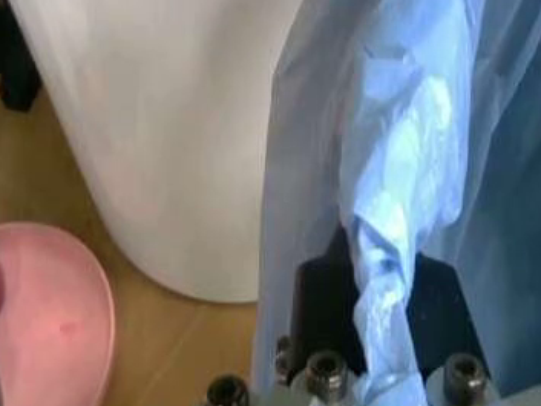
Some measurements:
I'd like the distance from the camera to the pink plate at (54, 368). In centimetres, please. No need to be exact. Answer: That's 46 cm.
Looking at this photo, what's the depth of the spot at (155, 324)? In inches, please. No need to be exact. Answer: Around 20 in.
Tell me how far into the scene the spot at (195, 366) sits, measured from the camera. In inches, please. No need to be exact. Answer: It's roughly 19 in from the lens.
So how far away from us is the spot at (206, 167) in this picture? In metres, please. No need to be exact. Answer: Estimated at 0.38 m.
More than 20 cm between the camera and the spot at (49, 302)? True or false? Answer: true
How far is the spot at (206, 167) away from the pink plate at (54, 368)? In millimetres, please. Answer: Looks like 216 mm.
